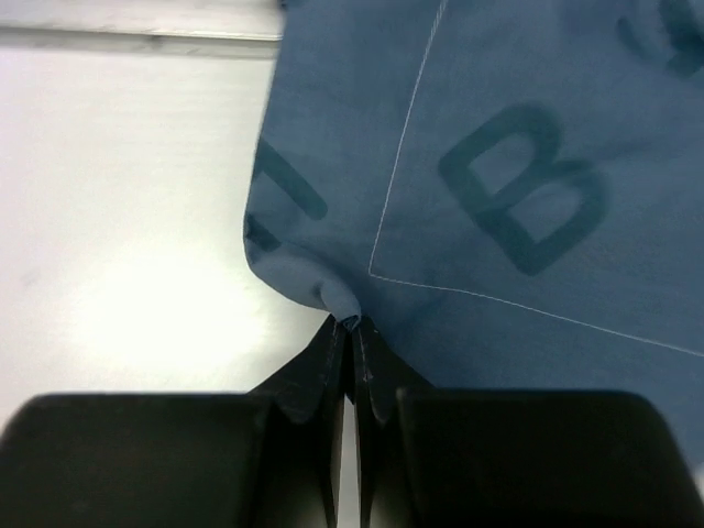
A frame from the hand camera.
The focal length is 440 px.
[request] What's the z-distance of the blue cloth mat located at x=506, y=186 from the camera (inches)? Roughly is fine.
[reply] 7 inches or so.
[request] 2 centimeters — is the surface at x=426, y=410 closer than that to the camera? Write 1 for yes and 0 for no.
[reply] 0
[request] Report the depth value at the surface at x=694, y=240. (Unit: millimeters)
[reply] It's 161 millimeters away.
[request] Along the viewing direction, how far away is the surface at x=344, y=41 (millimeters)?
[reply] Around 168 millimeters.
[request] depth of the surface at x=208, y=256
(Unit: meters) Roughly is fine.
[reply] It's 0.17 meters away.
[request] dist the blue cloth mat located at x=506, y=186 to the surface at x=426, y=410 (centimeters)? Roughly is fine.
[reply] About 15 centimeters, straight-line.
